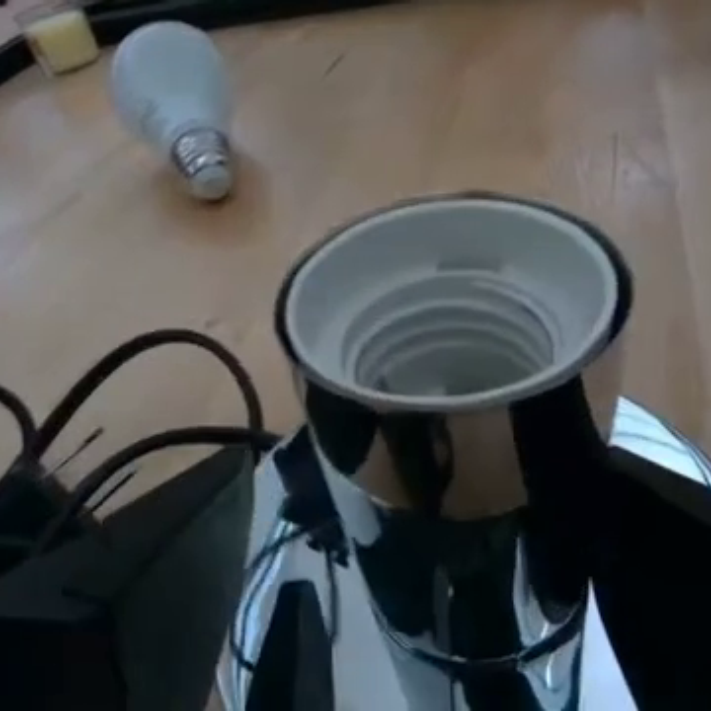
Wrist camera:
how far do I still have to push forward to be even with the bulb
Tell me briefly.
Approx. 8.5 inches.
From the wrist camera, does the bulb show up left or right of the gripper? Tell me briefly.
Pretty sure it's left.
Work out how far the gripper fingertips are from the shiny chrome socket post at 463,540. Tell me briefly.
Distance is 1.0 inches.
